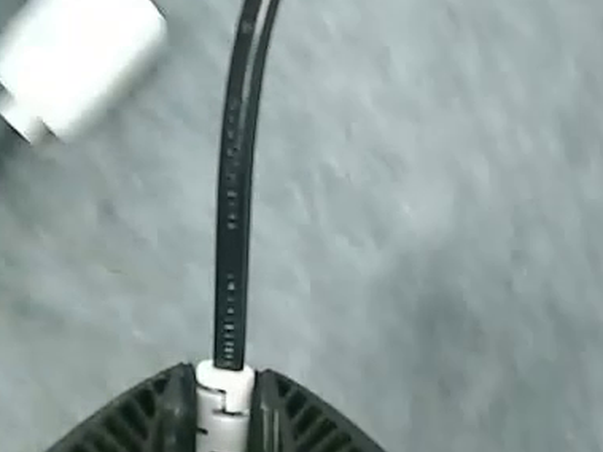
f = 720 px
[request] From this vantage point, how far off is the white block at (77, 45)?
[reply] Around 8.8 in.
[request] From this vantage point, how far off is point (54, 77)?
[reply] Around 8.8 in.
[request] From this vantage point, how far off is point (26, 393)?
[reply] Around 9.2 in.
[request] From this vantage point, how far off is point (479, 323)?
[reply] Around 10.6 in.
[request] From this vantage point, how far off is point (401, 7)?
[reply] Around 10.5 in.
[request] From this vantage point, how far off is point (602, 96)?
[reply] Around 11.1 in.
